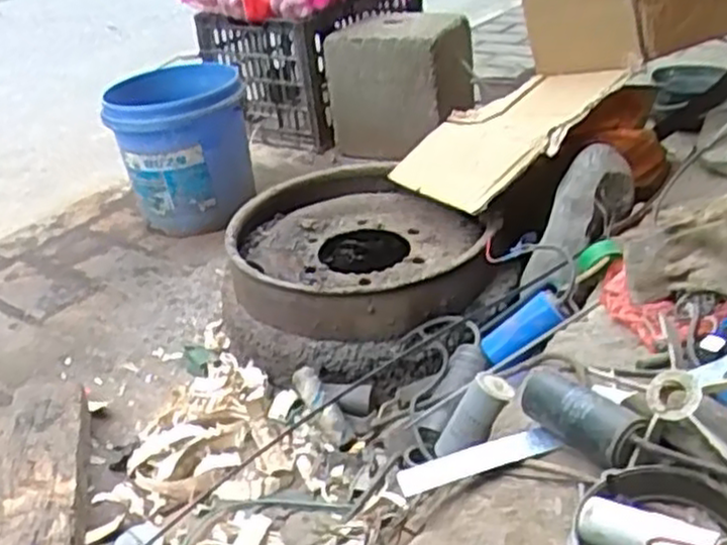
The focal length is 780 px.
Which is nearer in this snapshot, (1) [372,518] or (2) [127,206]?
(1) [372,518]

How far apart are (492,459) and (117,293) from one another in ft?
2.928

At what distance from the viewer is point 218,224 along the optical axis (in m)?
1.548

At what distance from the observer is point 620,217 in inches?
40.71

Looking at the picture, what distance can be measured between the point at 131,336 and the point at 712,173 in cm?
92.3

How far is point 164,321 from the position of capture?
4.223 feet

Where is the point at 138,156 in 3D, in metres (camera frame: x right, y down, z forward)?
(-0.438, -0.225, 1.519)

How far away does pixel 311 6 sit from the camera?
1867 mm

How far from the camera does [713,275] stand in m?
0.779

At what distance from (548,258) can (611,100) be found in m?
0.286

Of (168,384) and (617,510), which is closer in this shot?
(617,510)

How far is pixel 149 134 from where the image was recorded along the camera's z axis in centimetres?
148.2

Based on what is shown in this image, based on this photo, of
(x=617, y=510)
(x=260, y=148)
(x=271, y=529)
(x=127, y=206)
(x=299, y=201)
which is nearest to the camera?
(x=617, y=510)

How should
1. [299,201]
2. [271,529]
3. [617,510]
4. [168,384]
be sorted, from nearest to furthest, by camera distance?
1. [617,510]
2. [271,529]
3. [168,384]
4. [299,201]

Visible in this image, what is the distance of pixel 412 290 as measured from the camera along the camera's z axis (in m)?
0.987

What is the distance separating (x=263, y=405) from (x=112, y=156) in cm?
189.9

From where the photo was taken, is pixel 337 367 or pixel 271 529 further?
pixel 337 367

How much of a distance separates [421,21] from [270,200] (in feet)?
1.966

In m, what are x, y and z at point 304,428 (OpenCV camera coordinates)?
(-0.073, 0.193, 0.965)

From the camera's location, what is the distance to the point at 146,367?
118.2 cm

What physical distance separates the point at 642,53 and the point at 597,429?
0.650 metres

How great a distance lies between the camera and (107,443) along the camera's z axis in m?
1.025

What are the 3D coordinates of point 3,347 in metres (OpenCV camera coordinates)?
(-0.591, 0.124, 1.280)
